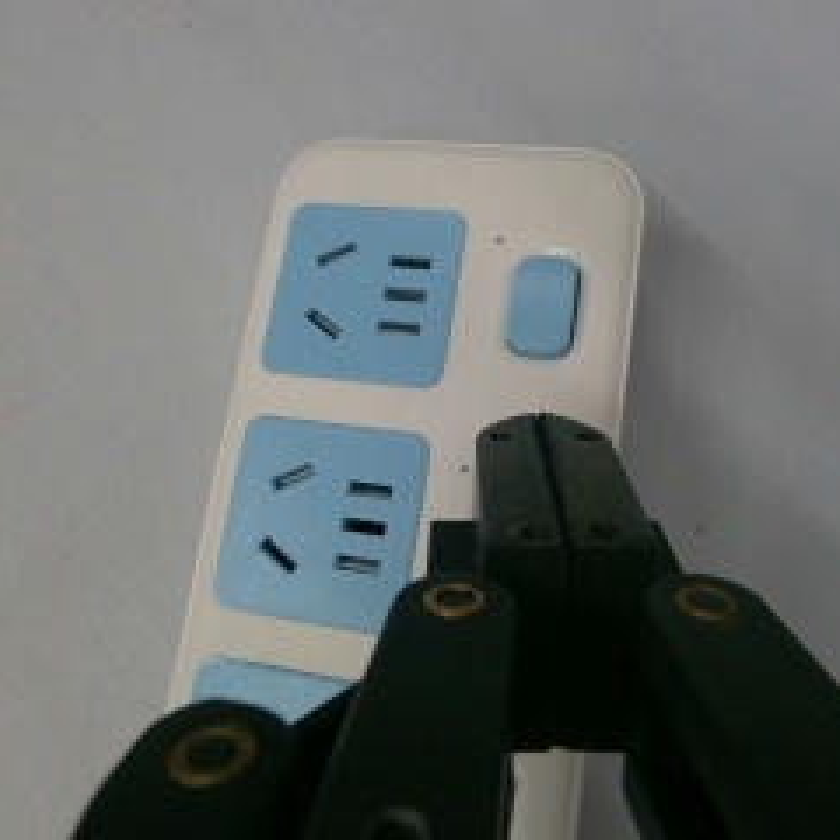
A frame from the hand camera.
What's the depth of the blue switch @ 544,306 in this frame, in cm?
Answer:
13.2 centimetres
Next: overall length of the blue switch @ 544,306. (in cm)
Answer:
1.8 centimetres
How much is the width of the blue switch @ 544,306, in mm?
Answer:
11 millimetres
